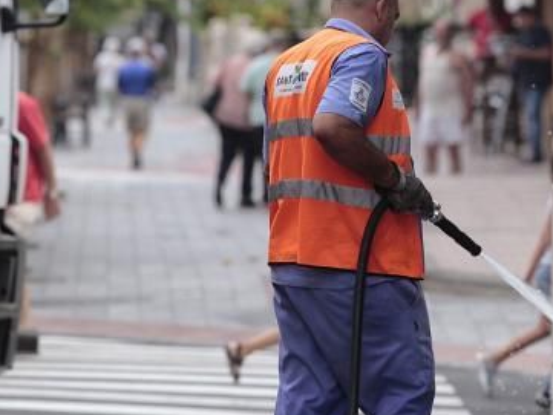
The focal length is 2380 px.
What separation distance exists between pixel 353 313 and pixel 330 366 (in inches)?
8.6

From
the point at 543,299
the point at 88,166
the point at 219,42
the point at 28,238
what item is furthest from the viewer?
the point at 219,42

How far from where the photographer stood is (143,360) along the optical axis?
14.9 metres

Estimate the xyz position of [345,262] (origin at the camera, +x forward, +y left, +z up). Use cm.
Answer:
(630, -18, -15)

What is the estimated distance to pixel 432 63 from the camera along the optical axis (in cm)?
2674

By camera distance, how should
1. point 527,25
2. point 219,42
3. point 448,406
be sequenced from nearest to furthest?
point 448,406 → point 527,25 → point 219,42

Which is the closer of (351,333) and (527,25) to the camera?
(351,333)

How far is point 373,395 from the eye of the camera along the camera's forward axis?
6.37 meters

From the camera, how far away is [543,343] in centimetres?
1580

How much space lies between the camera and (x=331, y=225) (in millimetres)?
6326

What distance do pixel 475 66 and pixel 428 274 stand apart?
56.4 ft

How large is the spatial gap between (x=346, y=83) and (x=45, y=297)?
12.6 meters

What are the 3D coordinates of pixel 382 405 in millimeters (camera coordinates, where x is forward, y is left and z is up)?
(6351, -283, -529)

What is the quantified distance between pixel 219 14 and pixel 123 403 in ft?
156

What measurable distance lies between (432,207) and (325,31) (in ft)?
1.87

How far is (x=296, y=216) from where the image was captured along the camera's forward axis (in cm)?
638

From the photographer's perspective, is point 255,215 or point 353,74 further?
point 255,215

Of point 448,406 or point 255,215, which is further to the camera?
point 255,215

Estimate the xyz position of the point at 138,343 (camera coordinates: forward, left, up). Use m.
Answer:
(16.05, 0.93, -0.92)

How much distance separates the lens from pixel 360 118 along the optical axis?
6192mm

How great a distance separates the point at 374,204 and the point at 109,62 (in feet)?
143

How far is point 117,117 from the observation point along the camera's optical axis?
2212 inches

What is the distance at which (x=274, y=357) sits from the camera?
15.2 metres
